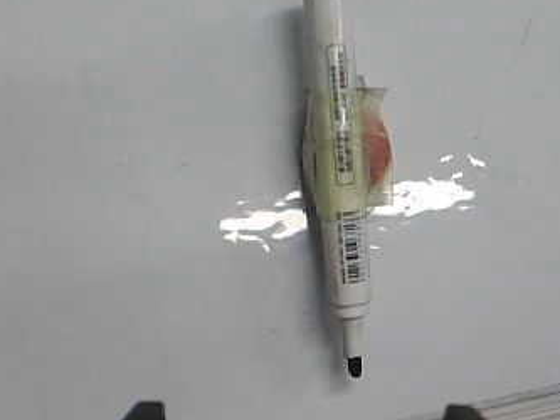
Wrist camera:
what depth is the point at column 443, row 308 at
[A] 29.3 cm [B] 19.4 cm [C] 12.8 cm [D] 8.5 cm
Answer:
[A] 29.3 cm
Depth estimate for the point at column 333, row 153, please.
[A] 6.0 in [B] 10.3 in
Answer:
[B] 10.3 in
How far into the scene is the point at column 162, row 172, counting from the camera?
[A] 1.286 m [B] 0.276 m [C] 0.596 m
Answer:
[B] 0.276 m
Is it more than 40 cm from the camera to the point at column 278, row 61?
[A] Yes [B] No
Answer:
[B] No
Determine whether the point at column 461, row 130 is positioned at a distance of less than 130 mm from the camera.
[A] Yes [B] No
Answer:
[B] No
